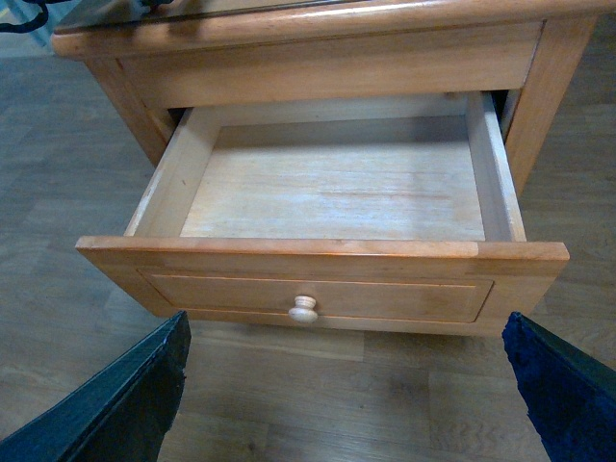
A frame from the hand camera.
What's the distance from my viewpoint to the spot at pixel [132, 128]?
45.4 cm
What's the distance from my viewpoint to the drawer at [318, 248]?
28.2 cm
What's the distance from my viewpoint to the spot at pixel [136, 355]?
7.9 cm
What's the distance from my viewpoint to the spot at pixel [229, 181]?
49.5 cm
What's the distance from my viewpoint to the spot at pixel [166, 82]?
39.5 cm
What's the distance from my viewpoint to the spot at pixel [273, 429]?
59.9 cm
